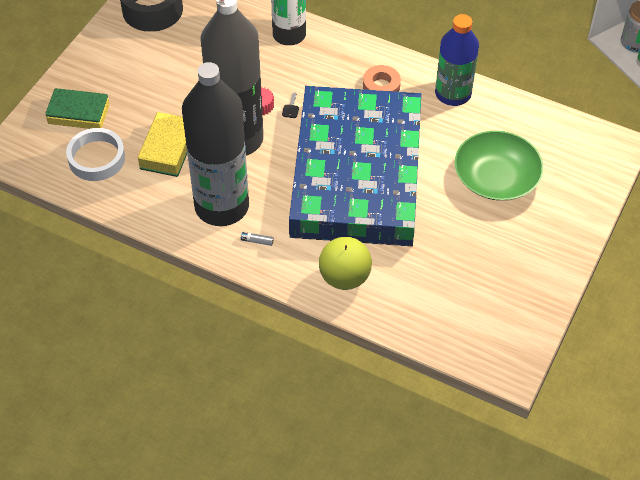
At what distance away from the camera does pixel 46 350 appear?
9.016 ft

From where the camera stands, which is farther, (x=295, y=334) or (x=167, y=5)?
(x=295, y=334)

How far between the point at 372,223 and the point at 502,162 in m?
0.274

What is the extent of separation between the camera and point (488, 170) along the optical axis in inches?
80.45

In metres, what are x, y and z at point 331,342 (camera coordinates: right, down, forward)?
(0.025, 0.226, 2.762)

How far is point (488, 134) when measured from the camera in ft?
6.748

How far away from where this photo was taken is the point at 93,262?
288.4 centimetres

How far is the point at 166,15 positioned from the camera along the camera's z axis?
220.9cm

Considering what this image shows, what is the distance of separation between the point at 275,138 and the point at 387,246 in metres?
0.283

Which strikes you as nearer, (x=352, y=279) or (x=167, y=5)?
(x=352, y=279)

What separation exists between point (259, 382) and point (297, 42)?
0.826 m

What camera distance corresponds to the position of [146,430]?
263.6 centimetres

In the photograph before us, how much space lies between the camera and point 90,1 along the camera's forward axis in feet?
11.077

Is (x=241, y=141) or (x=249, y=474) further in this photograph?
(x=249, y=474)

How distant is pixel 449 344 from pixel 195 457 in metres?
0.918

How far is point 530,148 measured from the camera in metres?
2.041

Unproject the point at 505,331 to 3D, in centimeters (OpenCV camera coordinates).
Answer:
(27.7, 13.7, 187.1)

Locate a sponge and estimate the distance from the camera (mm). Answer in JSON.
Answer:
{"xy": [164, 146], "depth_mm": 2034}
